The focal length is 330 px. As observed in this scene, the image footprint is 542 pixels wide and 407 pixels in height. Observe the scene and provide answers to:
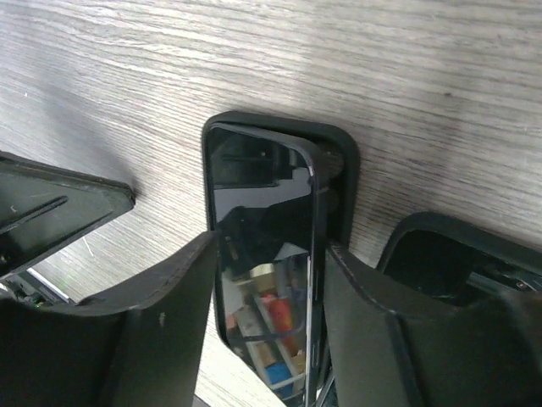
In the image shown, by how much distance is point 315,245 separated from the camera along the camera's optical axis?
0.131 meters

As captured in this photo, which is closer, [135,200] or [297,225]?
[297,225]

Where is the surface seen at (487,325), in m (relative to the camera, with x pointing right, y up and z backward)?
(0.026, -0.015, -0.039)

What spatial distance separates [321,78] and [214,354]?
21.1 centimetres

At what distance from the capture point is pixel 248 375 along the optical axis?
0.236 m

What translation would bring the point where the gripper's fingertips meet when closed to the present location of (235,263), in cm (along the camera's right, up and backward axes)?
(-1.5, -1.1, -1.1)

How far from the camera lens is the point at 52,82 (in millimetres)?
222

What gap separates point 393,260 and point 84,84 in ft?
0.676

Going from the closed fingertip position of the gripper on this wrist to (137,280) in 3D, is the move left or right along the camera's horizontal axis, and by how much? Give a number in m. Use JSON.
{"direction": "left", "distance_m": 0.034}

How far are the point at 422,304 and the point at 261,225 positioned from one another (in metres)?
0.084

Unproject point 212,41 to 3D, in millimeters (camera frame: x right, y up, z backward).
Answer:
(-27, 72, -148)

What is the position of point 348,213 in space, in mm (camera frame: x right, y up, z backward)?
(33, -4, -142)

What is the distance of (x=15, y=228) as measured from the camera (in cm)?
18.2

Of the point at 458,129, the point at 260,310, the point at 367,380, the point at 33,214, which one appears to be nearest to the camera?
the point at 367,380

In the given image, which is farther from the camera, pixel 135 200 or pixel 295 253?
pixel 135 200

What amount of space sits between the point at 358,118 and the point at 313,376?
0.116 m

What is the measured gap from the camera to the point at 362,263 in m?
0.105

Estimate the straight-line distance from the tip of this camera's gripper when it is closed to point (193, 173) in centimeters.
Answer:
6.5

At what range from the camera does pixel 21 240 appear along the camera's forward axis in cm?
18.5

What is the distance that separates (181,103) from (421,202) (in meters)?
0.124

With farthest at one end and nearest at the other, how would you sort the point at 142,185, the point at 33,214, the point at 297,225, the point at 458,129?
the point at 142,185
the point at 33,214
the point at 297,225
the point at 458,129

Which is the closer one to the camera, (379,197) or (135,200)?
(379,197)

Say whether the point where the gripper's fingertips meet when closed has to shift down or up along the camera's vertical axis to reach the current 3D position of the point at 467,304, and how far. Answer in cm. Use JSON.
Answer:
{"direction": "down", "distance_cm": 2.0}

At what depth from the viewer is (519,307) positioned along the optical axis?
3.5cm

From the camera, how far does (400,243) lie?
0.420ft

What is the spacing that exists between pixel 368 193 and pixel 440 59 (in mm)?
55

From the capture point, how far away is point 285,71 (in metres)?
0.136
